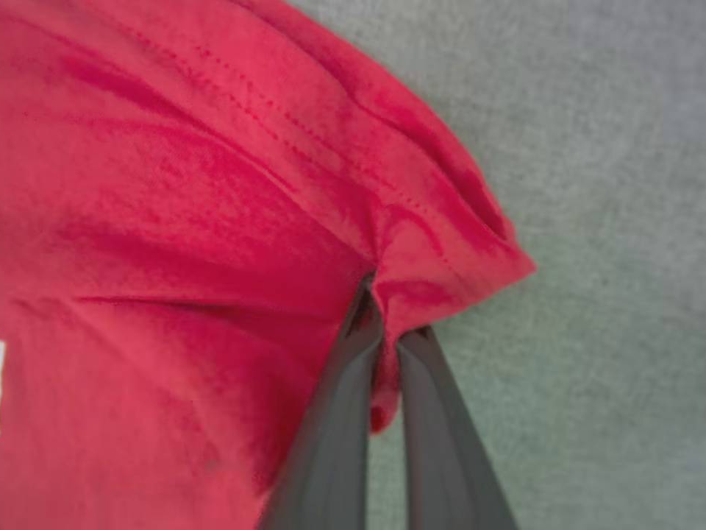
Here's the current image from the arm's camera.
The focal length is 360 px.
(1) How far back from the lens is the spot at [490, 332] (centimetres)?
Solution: 9.5 centimetres.
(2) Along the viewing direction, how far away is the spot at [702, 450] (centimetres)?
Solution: 10.5 centimetres.
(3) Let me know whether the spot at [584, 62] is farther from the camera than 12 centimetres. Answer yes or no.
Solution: No.
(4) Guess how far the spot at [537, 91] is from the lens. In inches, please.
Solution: 3.2 inches.
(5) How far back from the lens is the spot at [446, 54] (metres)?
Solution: 0.081 metres.
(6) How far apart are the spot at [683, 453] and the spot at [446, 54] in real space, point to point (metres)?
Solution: 0.142 metres.
